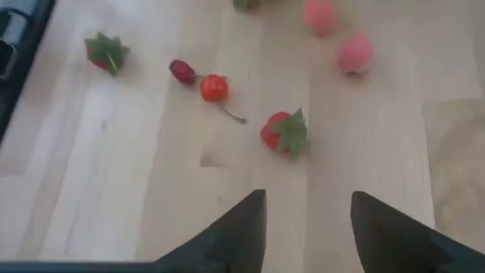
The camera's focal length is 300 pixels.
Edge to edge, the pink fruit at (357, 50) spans 2.8 centimetres.
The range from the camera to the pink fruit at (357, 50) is 24.1 centimetres.
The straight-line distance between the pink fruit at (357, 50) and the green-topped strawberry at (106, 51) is 24.3 centimetres.
